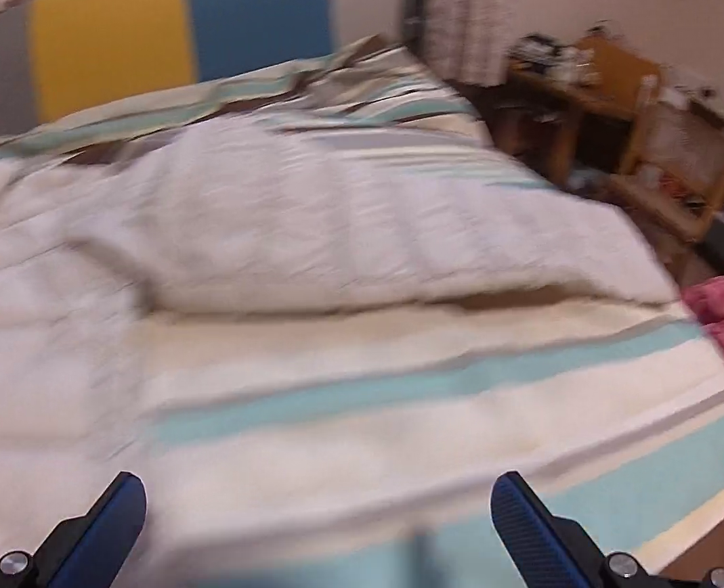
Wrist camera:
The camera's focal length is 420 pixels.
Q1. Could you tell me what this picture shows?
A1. A bed with a striped cover and a rumpled white quilted blanket on it, seen past two gripper fingers, with cluttered wooden furniture in the background.

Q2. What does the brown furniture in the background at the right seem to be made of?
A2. Wood

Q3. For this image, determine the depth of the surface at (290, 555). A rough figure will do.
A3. 5 in

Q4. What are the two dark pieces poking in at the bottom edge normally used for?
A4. Gripping and picking things up

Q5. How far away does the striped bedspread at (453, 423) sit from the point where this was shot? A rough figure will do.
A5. 7 in

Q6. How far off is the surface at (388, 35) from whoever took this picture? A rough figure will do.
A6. 51 in

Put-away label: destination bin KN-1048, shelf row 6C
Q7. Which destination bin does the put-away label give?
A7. KN-1048

